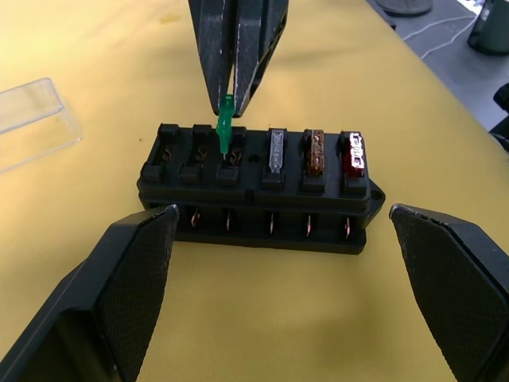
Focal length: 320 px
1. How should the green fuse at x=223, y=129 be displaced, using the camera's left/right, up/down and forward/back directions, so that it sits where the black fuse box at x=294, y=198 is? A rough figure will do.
3 centimetres to the right; 3 centimetres down; 0 centimetres back
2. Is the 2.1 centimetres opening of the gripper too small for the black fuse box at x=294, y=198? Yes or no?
yes
